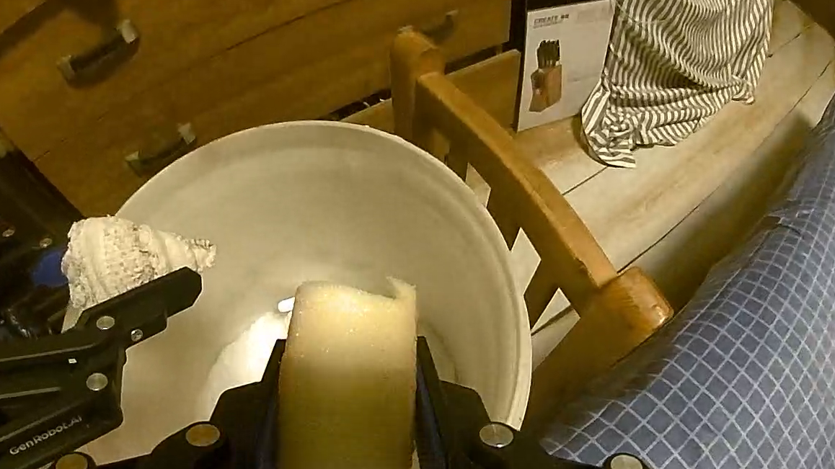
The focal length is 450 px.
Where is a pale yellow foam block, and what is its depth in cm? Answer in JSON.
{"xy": [352, 367], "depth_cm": 9.9}
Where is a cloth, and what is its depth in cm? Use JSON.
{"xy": [121, 252], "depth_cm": 15.8}
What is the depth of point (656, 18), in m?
0.64
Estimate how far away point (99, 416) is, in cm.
11.0
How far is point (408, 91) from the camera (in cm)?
27.9
